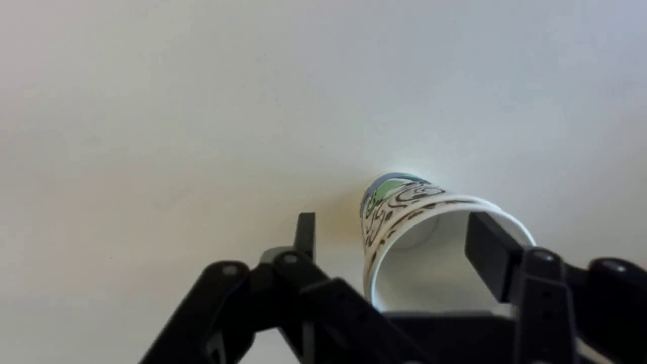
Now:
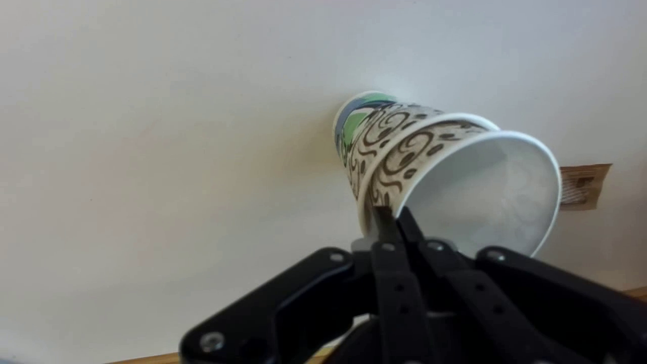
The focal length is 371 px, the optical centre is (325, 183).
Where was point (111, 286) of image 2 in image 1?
[113, 344]
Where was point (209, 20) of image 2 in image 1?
[253, 109]
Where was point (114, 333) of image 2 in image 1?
out of view
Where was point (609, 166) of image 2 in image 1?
hidden
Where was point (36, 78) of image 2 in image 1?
[86, 142]
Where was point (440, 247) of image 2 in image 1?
on the gripper
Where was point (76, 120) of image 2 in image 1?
[114, 183]
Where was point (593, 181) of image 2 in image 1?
hidden
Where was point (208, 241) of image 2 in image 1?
hidden
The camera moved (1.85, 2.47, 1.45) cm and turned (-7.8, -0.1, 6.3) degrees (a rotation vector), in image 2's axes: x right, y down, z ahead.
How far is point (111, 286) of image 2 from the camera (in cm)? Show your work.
In image 1: (113, 344)
Lens distortion: small
Corrected for the turn = (113, 344) rotated by (7.8, 0.1, -6.3) degrees = (140, 308)
Disparity in x = 140 - 111 = 29 px
Pixels from centre = 140 - 325 = -185 px
Depth = (focal length * move right - pixels from centre * move ahead) / disparity = (371 * 1.85 - (-185) * 1.45) / 29 = (686.35 - (-268.25)) / 29 = 954.6 / 29 = 32.9 cm
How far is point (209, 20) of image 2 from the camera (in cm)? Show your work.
In image 1: (253, 109)
Lens distortion: small
Corrected for the turn = (253, 109) rotated by (7.8, 0.1, -6.3) degrees = (240, 64)
Disparity in y = 64 - 20 = 44 px
Pixels from centre = 64 - 183 = -119 px
Depth = (focal length * move down - pixels from centre * move ahead) / disparity = (371 * 2.47 - (-119) * 1.45) / 44 = (916.37 - (-172.55)) / 44 = 1088.92 / 44 = 24.7 cm
